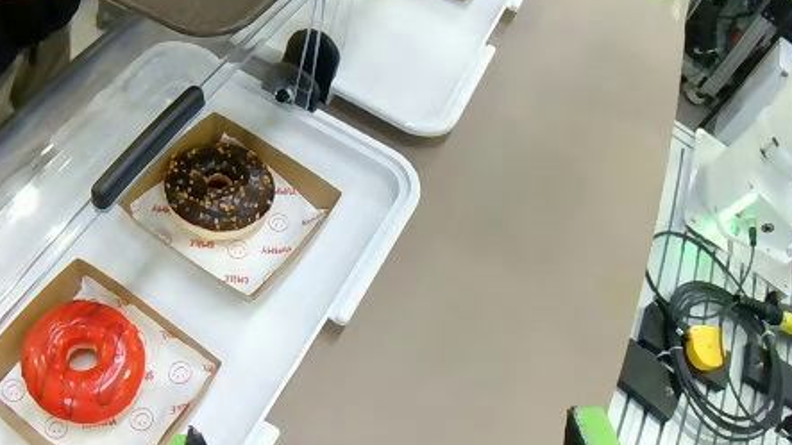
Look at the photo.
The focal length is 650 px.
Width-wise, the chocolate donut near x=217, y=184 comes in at 9.0 centimetres.
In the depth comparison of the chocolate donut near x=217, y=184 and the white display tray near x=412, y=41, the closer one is the chocolate donut.
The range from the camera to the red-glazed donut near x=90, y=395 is 42.0 centimetres.
